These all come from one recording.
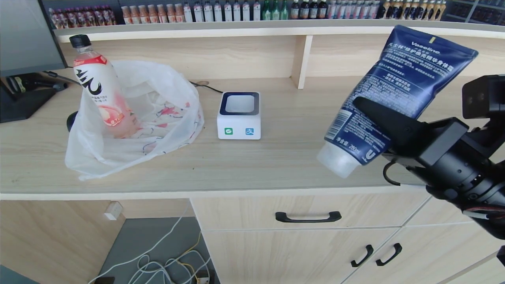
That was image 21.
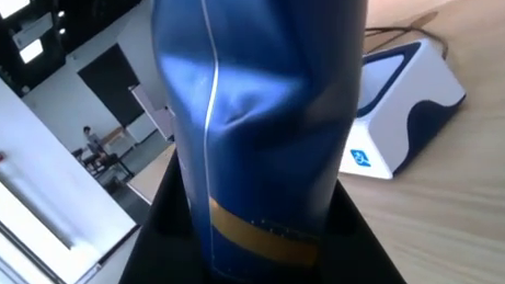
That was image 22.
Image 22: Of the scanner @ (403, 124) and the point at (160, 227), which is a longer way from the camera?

scanner @ (403, 124)

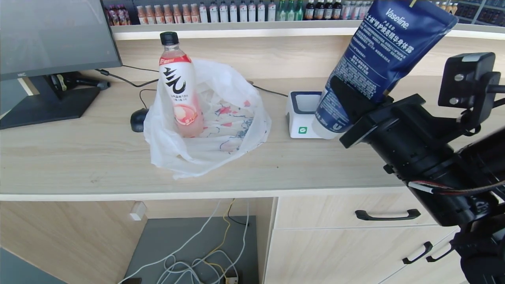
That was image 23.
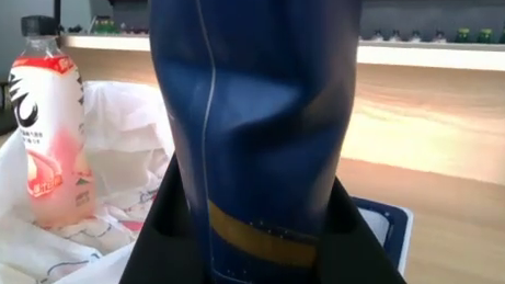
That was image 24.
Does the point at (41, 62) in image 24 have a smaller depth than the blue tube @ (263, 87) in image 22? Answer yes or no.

No

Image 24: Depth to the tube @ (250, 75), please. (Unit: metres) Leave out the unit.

0.049

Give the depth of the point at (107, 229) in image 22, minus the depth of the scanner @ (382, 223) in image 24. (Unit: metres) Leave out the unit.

3.124

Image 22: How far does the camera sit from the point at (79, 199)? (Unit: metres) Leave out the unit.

3.324

